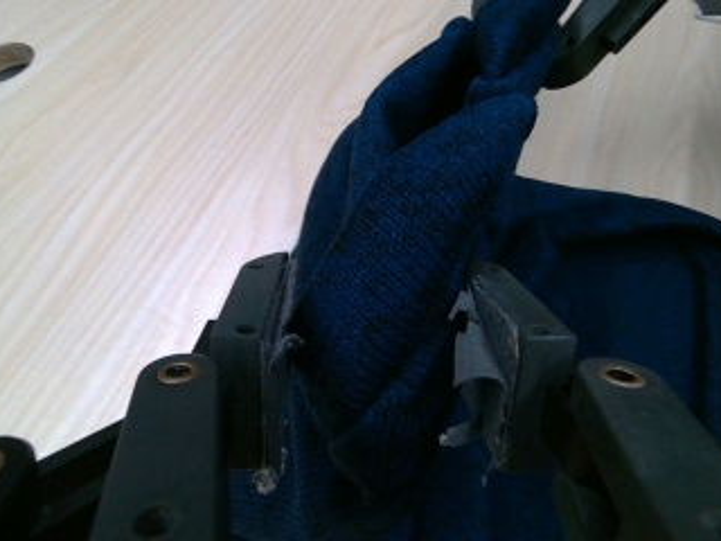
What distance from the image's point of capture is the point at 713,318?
220mm

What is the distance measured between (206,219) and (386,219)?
197mm

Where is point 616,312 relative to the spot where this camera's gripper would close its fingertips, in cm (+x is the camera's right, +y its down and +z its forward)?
(11.3, 1.1, 11.3)

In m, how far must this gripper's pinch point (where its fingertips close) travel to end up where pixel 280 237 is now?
0.152

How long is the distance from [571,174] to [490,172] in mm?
211

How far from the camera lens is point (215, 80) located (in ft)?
1.076

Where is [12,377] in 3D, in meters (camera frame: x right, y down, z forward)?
(-0.163, 0.050, 0.217)

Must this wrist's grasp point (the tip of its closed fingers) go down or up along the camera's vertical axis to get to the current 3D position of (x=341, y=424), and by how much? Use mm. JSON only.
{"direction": "down", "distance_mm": 22}

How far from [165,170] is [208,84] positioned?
8.0 centimetres

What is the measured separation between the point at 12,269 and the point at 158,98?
0.476ft

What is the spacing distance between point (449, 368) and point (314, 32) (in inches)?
12.85

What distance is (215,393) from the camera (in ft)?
0.210

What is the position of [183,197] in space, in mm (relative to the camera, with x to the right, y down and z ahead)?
(-101, -42, 274)

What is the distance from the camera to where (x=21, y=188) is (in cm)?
28.0

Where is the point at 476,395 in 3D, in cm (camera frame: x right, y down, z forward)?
(2.0, 2.2, 8.7)

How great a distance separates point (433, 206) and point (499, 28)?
2.18 inches

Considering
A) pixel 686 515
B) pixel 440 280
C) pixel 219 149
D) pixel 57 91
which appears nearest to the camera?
pixel 686 515

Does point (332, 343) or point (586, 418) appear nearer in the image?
point (586, 418)

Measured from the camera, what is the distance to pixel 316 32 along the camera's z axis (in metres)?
0.354

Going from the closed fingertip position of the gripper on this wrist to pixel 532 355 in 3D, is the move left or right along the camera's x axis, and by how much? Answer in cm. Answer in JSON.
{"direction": "right", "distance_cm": 2.4}

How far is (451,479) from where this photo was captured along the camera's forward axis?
186mm

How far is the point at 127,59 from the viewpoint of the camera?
0.344 metres

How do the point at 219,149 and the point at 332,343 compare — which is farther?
the point at 219,149

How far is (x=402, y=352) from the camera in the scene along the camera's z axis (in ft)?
0.300

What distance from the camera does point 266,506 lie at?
6.54 inches

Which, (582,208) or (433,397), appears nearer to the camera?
(433,397)

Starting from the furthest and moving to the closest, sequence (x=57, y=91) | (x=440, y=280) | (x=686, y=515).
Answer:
(x=57, y=91), (x=440, y=280), (x=686, y=515)
